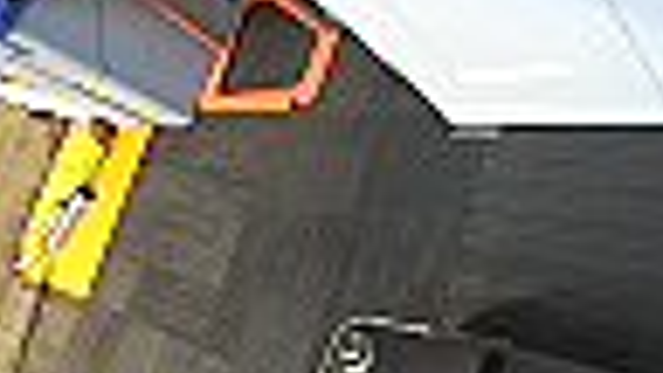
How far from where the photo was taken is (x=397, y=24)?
94.2 centimetres

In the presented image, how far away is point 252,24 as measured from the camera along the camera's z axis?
1827 mm

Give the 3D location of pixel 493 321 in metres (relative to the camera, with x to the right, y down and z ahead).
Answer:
(0.277, 0.230, 1.050)

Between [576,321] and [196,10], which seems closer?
[576,321]

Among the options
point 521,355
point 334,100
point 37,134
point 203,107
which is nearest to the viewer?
point 521,355

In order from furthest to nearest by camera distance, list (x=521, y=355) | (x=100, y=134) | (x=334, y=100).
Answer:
(x=100, y=134)
(x=334, y=100)
(x=521, y=355)

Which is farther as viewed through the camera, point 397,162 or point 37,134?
point 37,134

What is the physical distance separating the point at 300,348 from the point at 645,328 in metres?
0.655

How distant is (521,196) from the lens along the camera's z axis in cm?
109.7

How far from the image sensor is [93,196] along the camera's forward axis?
2066 millimetres

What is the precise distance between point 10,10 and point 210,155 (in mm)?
633

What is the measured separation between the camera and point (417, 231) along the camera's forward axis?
120.3 centimetres

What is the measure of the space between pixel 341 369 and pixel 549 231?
0.438 meters

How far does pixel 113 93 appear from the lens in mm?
1733

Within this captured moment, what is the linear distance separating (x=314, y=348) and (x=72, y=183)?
53.82 inches

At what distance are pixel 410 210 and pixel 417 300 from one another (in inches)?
7.30

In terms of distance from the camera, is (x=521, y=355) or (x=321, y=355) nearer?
(x=521, y=355)

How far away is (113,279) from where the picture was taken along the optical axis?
1815 millimetres

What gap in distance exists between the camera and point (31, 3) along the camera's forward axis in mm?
1464

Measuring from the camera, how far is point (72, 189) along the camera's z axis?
85.46 inches

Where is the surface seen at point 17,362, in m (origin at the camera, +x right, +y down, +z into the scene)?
(-1.046, 0.586, 1.976)

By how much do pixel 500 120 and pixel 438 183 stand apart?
0.170 meters

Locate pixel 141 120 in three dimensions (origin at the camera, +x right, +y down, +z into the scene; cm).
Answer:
(-63.7, -22.0, 199.2)
